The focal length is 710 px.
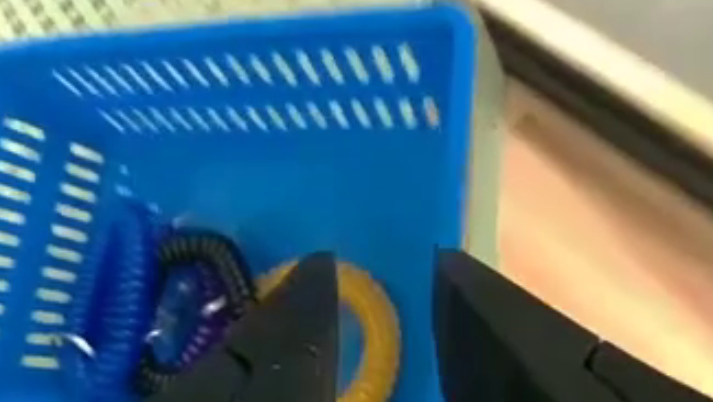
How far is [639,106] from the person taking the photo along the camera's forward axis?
0.34 meters

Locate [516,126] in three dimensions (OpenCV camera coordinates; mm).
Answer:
(82, -39, 369)

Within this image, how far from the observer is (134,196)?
0.24 metres

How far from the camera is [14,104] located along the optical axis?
219mm

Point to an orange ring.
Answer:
(356, 335)

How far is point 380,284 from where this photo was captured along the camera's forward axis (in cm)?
21.1

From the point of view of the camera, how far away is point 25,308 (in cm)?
22.0

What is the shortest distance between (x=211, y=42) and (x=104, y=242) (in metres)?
0.08

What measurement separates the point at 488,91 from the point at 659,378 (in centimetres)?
30.2

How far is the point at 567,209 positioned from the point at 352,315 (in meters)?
0.17

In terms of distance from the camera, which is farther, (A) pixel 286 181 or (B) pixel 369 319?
(A) pixel 286 181

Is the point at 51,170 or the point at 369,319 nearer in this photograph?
the point at 369,319

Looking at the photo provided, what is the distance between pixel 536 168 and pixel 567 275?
5.5 centimetres

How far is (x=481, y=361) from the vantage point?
8.5 cm

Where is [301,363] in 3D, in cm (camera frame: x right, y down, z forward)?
(-0.5, 1.6, 7.1)

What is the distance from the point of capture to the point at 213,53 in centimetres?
19.7

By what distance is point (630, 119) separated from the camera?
0.34 m

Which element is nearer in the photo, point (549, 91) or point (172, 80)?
point (172, 80)

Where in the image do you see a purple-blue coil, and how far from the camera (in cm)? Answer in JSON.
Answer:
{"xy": [148, 306], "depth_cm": 21.7}
